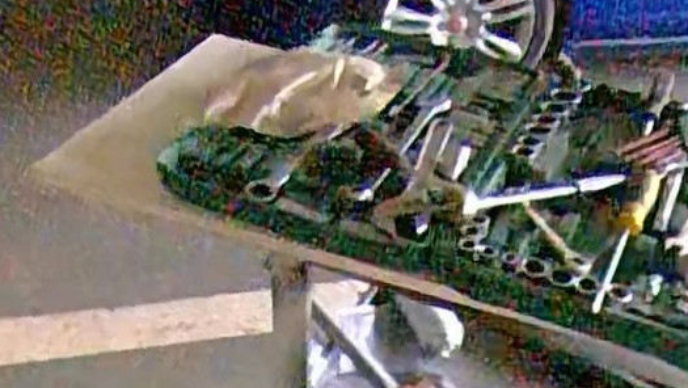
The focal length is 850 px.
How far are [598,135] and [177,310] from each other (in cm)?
121.2

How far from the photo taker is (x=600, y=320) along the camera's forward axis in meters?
0.739

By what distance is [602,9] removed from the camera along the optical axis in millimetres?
2220

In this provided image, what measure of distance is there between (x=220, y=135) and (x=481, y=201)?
29.7 centimetres

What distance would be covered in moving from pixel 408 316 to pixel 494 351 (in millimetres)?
136

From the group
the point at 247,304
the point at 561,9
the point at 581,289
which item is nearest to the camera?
the point at 581,289

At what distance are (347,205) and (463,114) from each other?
23.4 cm

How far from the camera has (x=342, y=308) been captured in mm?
1260

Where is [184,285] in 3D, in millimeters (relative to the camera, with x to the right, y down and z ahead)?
(-366, 210, 1967)

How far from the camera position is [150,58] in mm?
921

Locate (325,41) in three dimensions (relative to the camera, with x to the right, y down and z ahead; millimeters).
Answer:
(-26, -221, 1239)

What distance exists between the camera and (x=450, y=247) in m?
0.818

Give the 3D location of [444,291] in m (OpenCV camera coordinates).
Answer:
(0.100, 0.097, 0.831)

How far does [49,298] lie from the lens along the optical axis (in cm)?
208.7

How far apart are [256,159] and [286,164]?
0.033 m

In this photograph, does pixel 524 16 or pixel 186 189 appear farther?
pixel 524 16

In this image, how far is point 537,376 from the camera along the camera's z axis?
1.215 meters

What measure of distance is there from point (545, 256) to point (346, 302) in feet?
1.656

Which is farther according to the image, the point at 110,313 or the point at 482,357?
the point at 110,313

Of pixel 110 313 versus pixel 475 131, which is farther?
pixel 110 313

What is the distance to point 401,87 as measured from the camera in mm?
1072

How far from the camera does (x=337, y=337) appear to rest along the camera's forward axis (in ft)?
4.007

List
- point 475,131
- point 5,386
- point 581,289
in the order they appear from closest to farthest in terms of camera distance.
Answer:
point 581,289, point 475,131, point 5,386
